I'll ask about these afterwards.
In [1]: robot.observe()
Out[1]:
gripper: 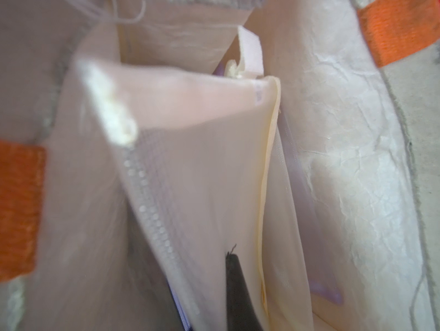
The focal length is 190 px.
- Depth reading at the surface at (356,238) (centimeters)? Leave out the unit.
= 16.2
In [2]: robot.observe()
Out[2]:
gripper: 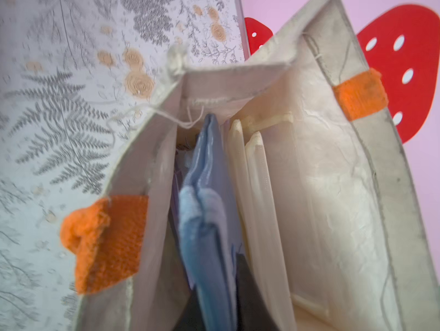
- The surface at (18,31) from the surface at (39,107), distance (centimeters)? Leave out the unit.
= 9.0
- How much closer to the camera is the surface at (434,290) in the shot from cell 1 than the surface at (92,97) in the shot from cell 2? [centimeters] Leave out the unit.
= 13.0
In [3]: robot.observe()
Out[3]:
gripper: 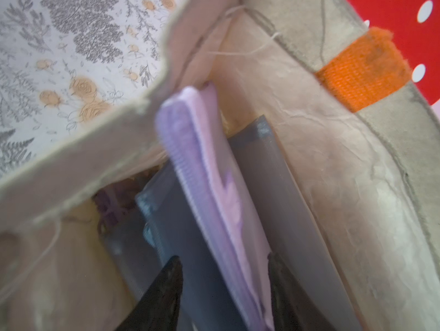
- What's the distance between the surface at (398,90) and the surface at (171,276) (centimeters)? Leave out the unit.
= 14.9
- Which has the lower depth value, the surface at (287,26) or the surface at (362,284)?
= surface at (287,26)
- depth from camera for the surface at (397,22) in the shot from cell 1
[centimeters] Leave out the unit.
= 10.4
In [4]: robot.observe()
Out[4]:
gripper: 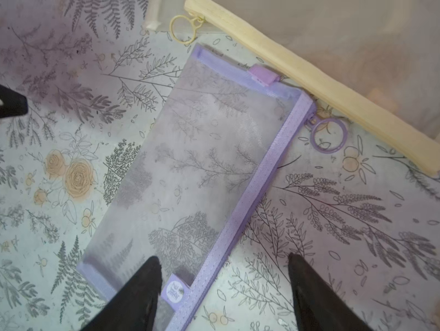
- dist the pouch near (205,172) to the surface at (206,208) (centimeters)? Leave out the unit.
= 3.0
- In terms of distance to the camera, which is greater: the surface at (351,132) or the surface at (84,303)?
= surface at (84,303)
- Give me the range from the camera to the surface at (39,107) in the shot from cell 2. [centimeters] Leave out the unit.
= 22.6
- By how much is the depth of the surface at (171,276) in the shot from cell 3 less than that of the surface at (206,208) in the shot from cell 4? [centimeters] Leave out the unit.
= 8.2
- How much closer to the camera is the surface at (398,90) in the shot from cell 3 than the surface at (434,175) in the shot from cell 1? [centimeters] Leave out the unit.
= 2.6
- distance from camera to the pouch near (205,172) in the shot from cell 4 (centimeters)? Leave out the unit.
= 16.6
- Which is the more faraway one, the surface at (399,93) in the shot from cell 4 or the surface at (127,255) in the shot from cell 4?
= surface at (127,255) in the shot from cell 4
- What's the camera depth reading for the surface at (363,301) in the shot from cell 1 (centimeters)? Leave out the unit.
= 15.6
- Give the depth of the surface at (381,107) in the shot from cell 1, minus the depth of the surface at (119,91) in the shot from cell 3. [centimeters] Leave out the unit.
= -13.3
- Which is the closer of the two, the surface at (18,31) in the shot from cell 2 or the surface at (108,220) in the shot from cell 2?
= surface at (108,220) in the shot from cell 2
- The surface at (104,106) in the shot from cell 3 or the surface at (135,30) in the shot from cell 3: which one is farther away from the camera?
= surface at (135,30) in the shot from cell 3
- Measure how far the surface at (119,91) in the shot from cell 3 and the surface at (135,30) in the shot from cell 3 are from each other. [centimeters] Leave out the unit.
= 10.9
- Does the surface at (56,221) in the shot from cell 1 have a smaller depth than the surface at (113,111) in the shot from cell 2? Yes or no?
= Yes
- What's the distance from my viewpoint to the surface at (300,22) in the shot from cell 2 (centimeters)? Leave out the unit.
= 12.8
